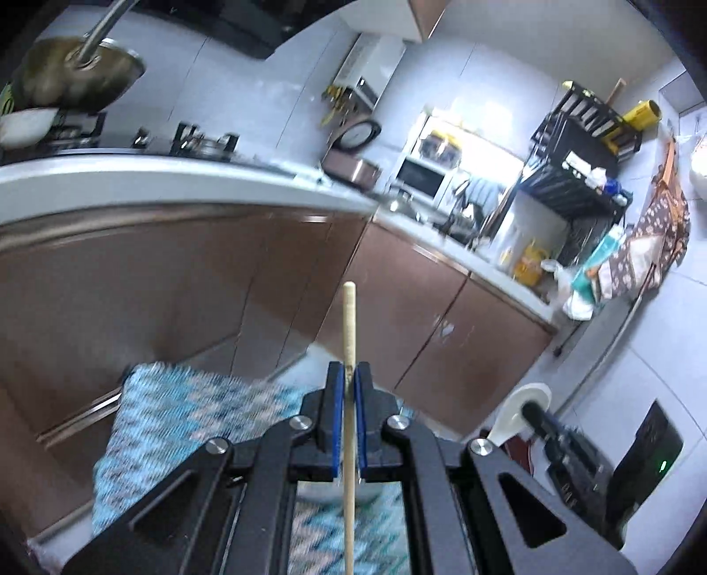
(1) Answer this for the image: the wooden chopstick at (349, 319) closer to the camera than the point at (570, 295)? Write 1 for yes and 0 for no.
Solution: 1
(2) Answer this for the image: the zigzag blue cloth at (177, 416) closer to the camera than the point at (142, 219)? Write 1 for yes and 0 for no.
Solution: 0
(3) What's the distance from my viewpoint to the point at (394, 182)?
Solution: 147.5cm
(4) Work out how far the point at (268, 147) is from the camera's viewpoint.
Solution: 106.1cm
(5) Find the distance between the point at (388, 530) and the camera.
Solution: 31.0cm
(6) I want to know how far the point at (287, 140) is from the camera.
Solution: 112.9cm
